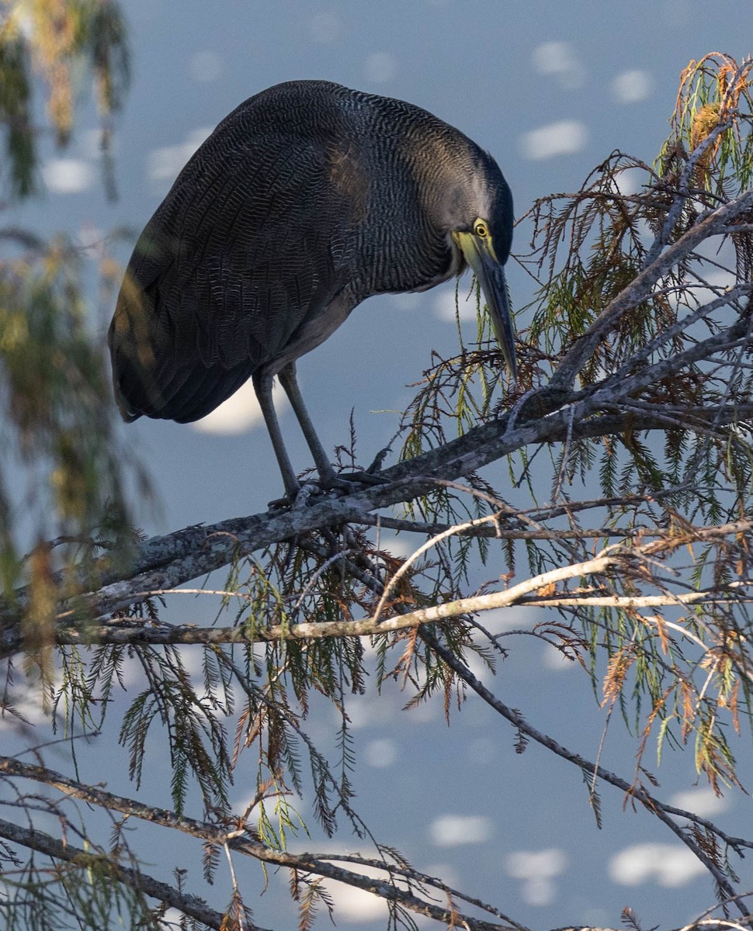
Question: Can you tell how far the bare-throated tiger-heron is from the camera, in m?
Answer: The depth at the bare-throated tiger-heron is 1.30 metres.

